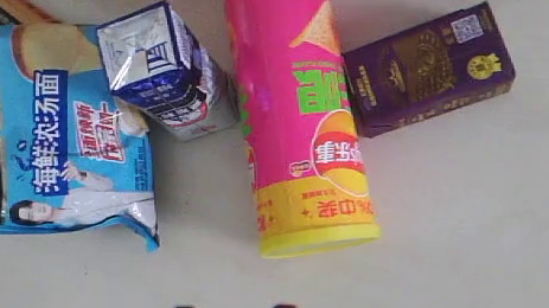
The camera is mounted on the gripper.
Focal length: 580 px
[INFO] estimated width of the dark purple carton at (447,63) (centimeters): 5.3
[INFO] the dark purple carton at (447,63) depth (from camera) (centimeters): 33.5
